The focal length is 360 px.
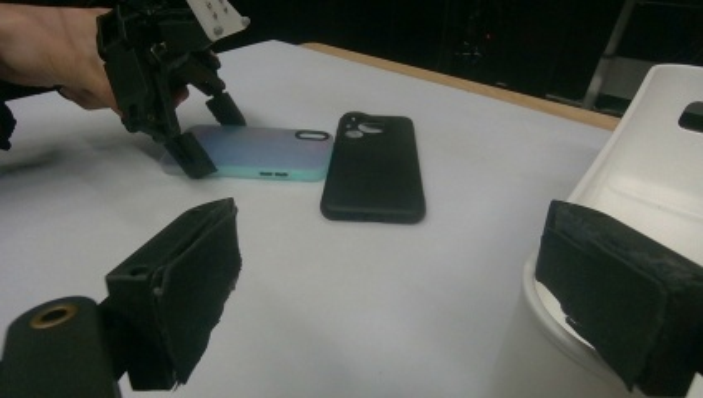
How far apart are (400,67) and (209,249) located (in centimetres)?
58.6

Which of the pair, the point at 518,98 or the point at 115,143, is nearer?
the point at 115,143

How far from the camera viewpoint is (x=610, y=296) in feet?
0.220

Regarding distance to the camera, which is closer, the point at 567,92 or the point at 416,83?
the point at 416,83

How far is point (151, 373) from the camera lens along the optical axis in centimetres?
6.5

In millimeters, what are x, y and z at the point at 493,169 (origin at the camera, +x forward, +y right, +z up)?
(316, 125, 25)

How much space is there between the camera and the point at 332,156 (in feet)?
1.032

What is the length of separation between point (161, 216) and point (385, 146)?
0.192 meters

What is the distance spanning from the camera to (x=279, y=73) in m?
0.519

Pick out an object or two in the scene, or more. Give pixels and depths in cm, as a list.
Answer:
- teal case (267, 150): 32.2 cm

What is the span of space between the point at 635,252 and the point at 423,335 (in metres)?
0.139

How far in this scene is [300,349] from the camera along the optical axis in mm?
183

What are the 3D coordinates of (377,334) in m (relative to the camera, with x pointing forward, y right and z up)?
(0.189, 0.014, -0.072)

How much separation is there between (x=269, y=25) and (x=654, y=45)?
1446mm

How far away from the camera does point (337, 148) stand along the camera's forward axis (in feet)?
1.070

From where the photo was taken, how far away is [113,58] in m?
0.246

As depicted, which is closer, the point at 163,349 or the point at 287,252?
the point at 163,349

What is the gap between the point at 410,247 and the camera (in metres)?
0.240
